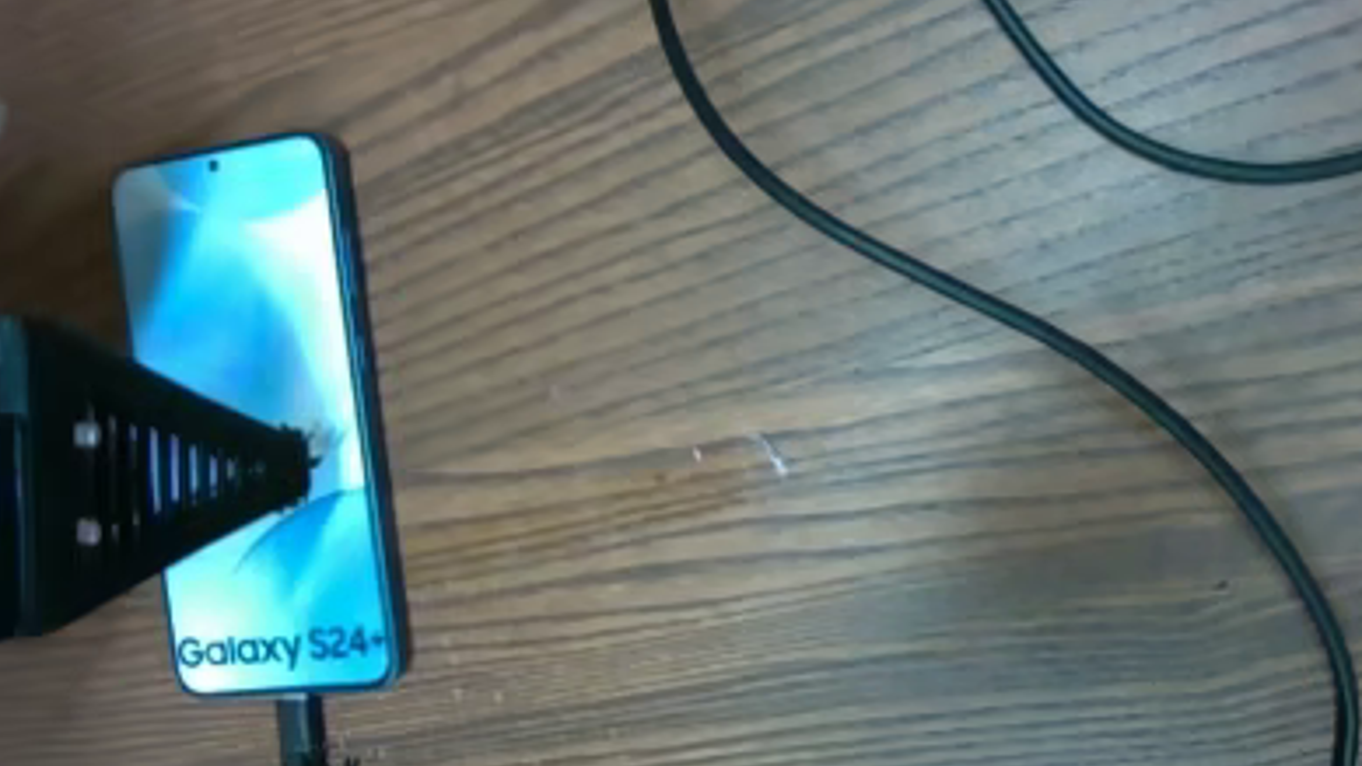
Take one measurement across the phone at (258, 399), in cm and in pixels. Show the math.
Real size ≈ 15.6 cm
Endpoints: (226, 149), (296, 690)
Apparent size = √((296 − 226)² + (690 − 149)²) = 546 px
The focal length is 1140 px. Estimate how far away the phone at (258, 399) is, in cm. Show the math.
Distance from the camera = focal length × real size ÷ apparent size = 1140 × 15.6 ÷ 546 = 32.6 cm
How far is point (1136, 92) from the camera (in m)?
0.274
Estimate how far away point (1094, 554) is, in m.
0.283
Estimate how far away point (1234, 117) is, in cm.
27.0
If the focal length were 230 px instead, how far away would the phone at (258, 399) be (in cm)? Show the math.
Distance from the camera = focal length × real size ÷ apparent size = 230 × 15.6 ÷ 546 = 6.6 cm
